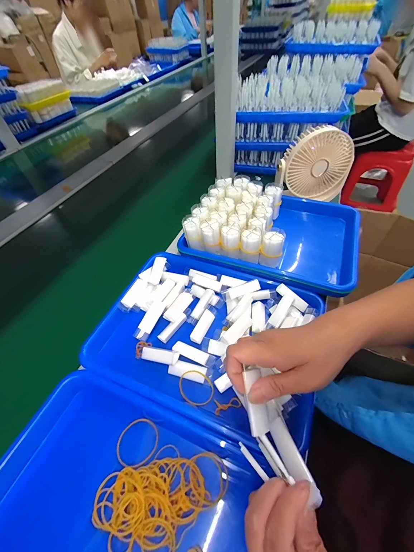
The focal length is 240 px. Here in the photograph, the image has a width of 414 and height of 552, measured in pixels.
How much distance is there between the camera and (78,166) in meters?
1.23

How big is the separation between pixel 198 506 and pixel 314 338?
220 millimetres

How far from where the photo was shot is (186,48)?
176.8 cm

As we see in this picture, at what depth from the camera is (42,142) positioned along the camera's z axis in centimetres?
109.0

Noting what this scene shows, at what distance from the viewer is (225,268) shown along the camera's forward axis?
0.44 metres

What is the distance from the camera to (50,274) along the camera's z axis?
2.158ft

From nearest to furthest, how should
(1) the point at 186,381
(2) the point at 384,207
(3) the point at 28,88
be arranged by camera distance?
(1) the point at 186,381, (3) the point at 28,88, (2) the point at 384,207

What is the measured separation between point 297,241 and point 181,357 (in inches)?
13.27

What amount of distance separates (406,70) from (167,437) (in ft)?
5.21

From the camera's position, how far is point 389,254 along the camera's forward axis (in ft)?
2.36

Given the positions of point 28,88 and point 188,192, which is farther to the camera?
point 28,88

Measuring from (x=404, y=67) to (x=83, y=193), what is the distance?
55.29 inches

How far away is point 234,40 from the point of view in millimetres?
450

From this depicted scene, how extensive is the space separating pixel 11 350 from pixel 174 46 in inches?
85.38

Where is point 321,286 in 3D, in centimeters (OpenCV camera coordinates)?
(18.9, 1.8, 39.0)

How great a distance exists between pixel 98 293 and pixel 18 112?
88.6 centimetres

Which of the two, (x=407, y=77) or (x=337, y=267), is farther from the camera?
(x=407, y=77)

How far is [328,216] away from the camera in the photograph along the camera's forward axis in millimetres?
529

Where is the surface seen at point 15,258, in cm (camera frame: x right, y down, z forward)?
(-49.3, -4.6, 60.6)

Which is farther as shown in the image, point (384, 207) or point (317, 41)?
point (384, 207)

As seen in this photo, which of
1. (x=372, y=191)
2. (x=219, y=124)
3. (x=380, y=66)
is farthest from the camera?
(x=372, y=191)

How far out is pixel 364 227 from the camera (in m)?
0.69

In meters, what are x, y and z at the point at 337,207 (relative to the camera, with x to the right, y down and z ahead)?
(0.286, -0.150, 0.517)
